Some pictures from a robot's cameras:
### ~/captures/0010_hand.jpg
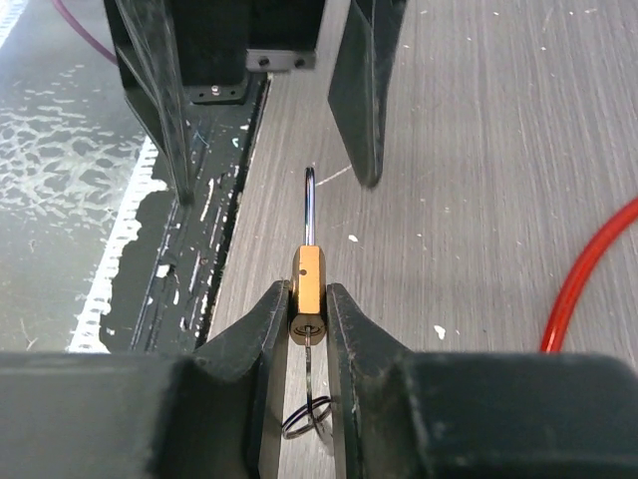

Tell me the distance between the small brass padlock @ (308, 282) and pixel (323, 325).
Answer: 0.015 meters
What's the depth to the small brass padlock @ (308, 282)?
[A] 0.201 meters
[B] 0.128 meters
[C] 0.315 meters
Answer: [B] 0.128 meters
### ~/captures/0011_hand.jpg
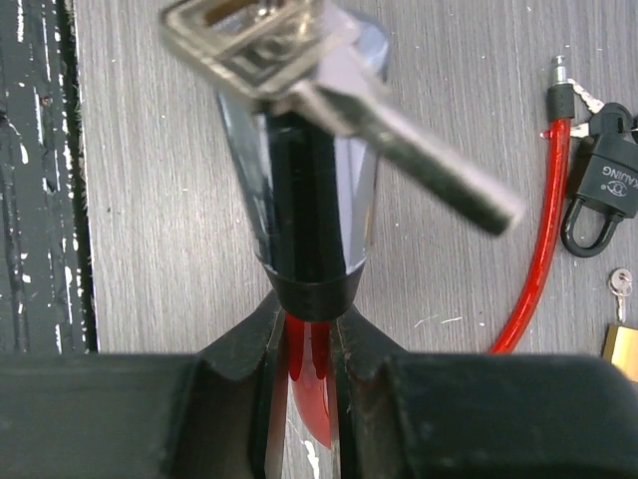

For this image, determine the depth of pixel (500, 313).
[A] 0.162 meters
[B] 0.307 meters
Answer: [B] 0.307 meters
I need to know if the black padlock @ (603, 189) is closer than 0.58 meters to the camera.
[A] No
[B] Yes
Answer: [B] Yes
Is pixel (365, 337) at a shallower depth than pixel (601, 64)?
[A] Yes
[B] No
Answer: [A] Yes
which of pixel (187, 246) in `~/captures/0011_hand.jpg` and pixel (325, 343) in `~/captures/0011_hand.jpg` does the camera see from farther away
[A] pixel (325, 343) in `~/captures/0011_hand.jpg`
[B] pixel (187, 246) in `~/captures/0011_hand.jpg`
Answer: [B] pixel (187, 246) in `~/captures/0011_hand.jpg`
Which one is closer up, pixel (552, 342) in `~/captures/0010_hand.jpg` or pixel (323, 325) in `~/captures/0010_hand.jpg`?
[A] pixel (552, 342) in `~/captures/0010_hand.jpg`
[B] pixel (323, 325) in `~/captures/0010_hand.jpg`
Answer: [B] pixel (323, 325) in `~/captures/0010_hand.jpg`
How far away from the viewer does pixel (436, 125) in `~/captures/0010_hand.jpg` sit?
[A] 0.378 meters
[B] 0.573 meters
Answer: [A] 0.378 meters
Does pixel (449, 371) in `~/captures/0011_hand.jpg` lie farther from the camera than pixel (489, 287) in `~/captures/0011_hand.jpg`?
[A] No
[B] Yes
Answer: [A] No
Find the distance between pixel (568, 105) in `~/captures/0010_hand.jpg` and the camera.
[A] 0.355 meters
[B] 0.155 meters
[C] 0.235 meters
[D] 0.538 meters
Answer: [A] 0.355 meters
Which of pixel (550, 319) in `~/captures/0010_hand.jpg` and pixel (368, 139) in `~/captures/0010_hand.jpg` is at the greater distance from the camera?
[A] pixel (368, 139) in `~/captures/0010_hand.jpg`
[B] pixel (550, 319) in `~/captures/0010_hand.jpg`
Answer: [B] pixel (550, 319) in `~/captures/0010_hand.jpg`
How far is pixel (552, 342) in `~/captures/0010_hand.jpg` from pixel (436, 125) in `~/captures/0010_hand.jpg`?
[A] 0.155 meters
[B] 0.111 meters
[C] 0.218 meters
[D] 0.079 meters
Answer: [C] 0.218 meters
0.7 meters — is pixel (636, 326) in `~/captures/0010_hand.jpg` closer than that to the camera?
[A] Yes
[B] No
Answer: [A] Yes
